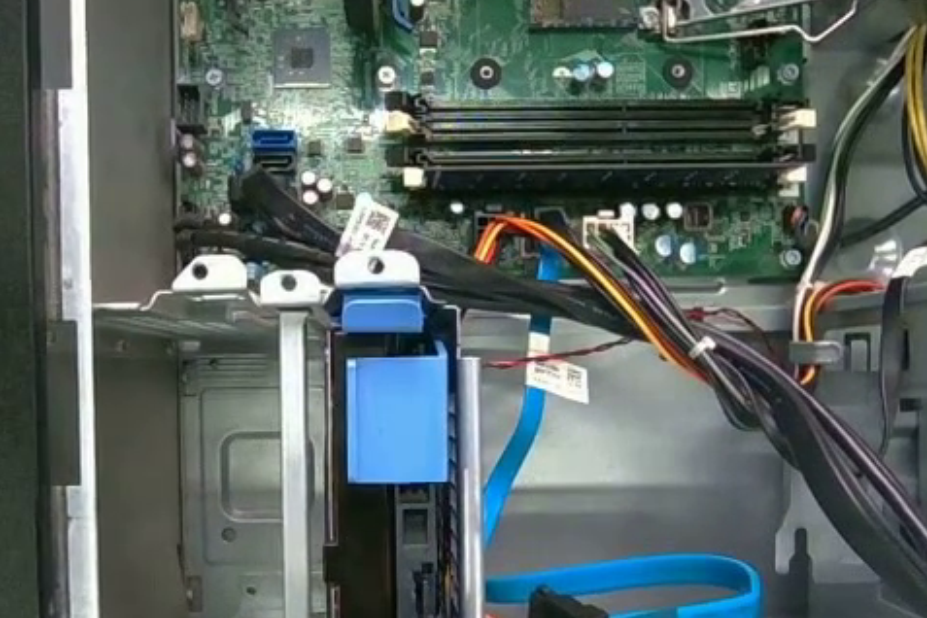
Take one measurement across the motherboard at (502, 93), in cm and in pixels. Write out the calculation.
True size: about 24.2 cm
Opposite edges: (179, 93), (803, 93)
Size in pixels = 803 - 179 = 624 px
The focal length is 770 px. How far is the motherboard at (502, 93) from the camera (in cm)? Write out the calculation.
Depth = focal length * true size / size in pixels = 770 * 24.2 / 624 = 29.9 cm
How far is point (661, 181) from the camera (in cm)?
28.8
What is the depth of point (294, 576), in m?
0.16
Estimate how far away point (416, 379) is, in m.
0.16
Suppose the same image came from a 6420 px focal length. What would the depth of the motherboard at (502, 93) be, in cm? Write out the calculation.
Depth = focal length * true size / size in pixels = 6420 * 24.2 / 624 = 249.0 cm
